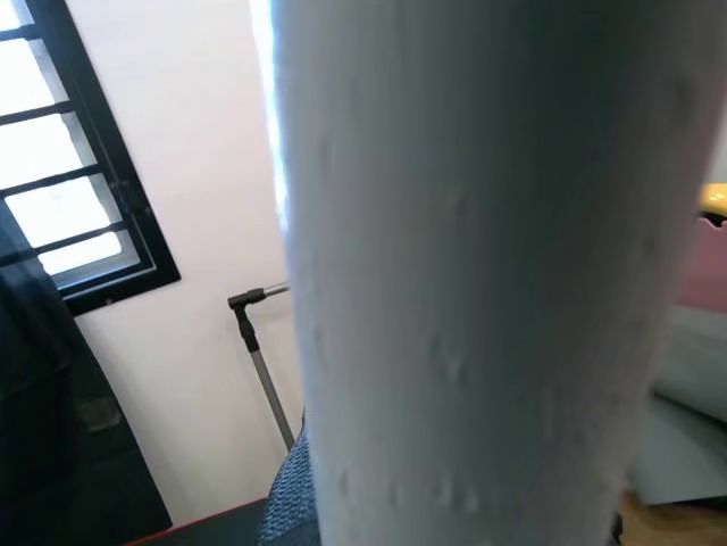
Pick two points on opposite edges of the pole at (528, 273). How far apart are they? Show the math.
Actual span ≈ 5.4 cm
Edges: (291, 273), (676, 273)
Span in the image = 676 − 291 = 385 px
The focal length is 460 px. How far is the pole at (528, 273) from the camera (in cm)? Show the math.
Distance = focal length × actual span ÷ span in the image = 460 × 5.4 ÷ 385 = 6.5 cm
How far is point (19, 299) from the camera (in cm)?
84.3
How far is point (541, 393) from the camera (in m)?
0.07
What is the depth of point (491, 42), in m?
0.06
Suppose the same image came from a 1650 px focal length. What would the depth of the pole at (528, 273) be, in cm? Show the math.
Distance = focal length × actual span ÷ span in the image = 1650 × 5.4 ÷ 385 = 23.1 cm
